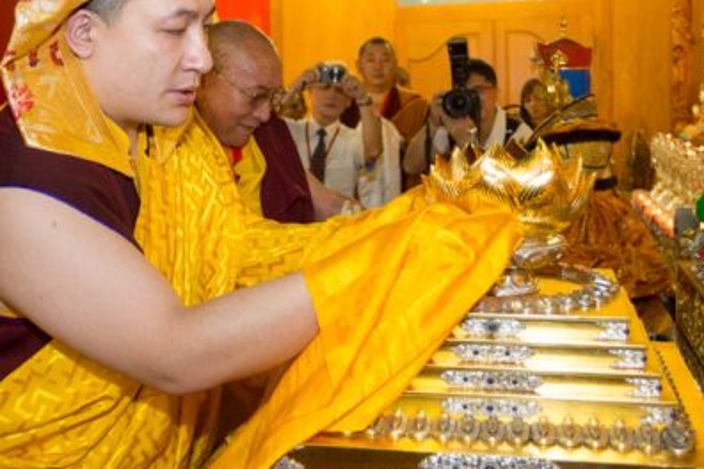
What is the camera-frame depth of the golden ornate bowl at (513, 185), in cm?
131.0
